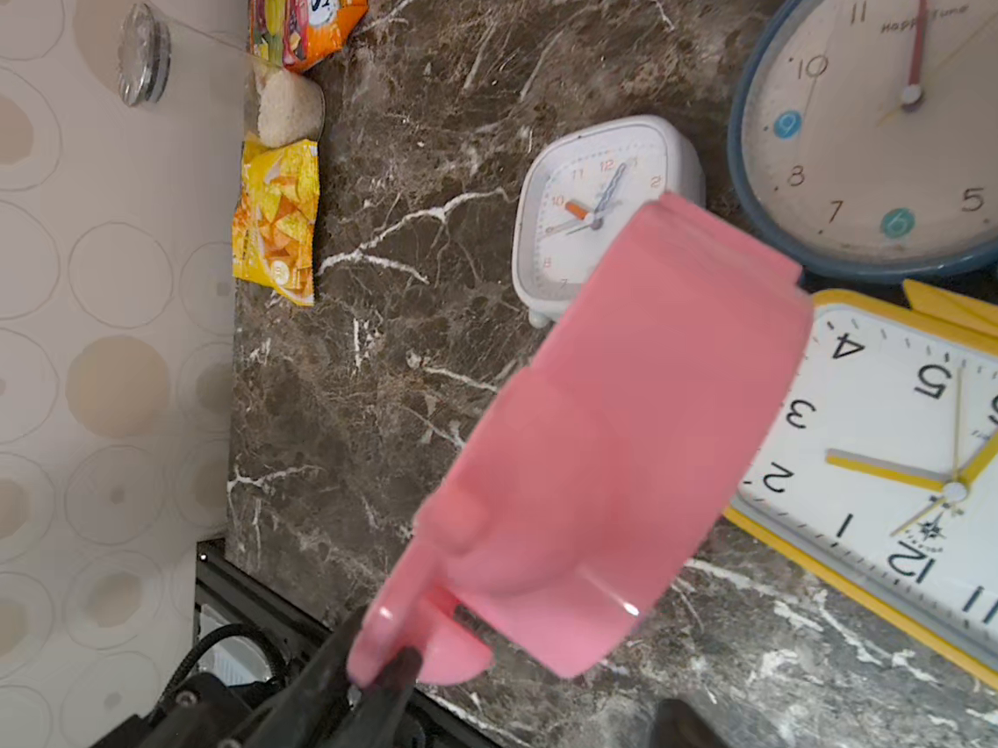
Scanning the image like a line of Arabic text, which would you come to first, the blue-rimmed round clock @ (948, 84) or the pink alarm clock @ (612, 442)?
the blue-rimmed round clock
Which of the two gets the smaller horizontal pixel coordinate, the blue-rimmed round clock @ (948, 84) or the pink alarm clock @ (612, 442)?
the pink alarm clock
Suppose the blue-rimmed round clock @ (948, 84) and the pink alarm clock @ (612, 442) traded spots. Would the blue-rimmed round clock @ (948, 84) then be farther from the camera than the pink alarm clock @ (612, 442)?
no
Which fits the blank to make this false, farther from or closer to: 'the pink alarm clock @ (612, 442) is ___ the camera than the blue-rimmed round clock @ (948, 84)'?
farther from
